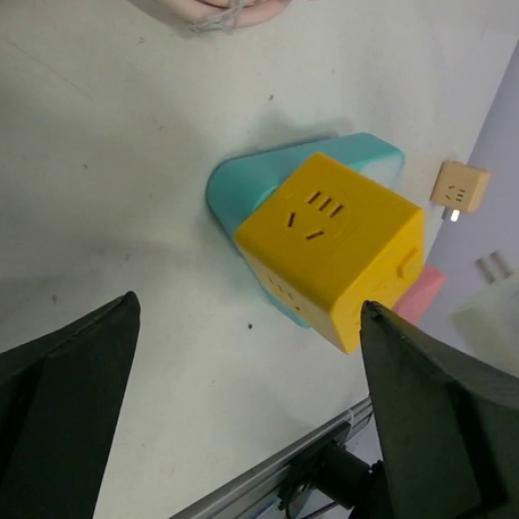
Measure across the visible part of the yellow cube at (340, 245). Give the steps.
Real size ≈ 7.8 cm
Opposite edges: (276, 190), (399, 297)
Size in the image = √((399 - 276)² + (297 - 190)²) = 163 px
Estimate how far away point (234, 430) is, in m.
0.350
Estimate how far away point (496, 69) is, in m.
0.660
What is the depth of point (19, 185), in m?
0.139
